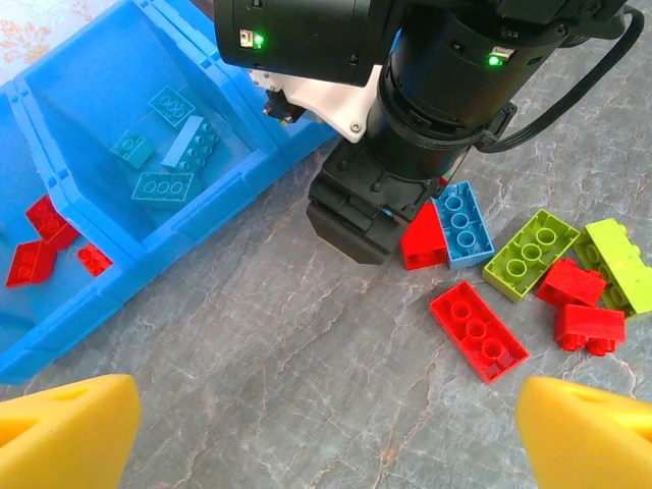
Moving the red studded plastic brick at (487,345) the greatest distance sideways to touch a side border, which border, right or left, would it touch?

left

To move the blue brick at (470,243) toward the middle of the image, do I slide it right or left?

left

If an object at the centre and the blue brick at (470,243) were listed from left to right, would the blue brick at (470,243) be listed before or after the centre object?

after

